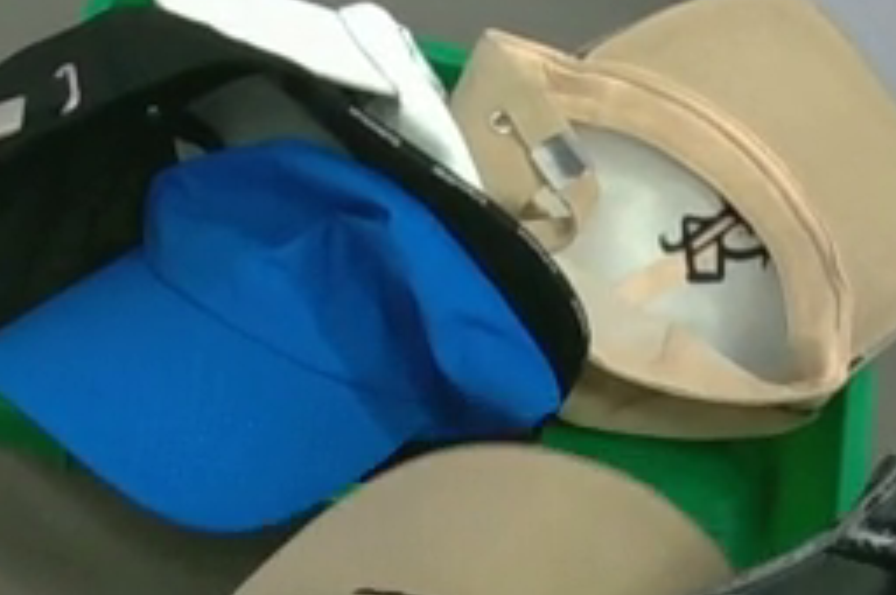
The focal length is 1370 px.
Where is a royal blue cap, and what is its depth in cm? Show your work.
Pixel: (299, 323)
Edges: (134, 498), (435, 220)
Apparent size = sqrt((435 - 134)^2 + (498 - 220)^2) = 410 px
Physical size ≈ 14.3 cm
Depth = focal length * physical size / apparent size = 1370 * 14.3 / 410 = 47.8 cm
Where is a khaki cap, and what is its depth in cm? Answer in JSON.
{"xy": [834, 211], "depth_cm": 59.7}
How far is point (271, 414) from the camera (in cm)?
50.5
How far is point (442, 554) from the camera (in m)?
0.402
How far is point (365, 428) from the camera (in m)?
0.515
